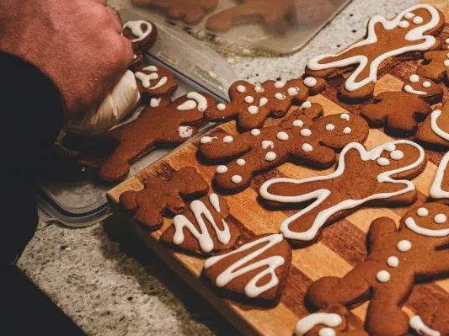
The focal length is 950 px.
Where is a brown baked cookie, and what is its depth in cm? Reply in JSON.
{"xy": [347, 187], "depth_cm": 59.9}
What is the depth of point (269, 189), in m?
0.606
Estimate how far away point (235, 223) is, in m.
0.596
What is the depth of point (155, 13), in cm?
77.7
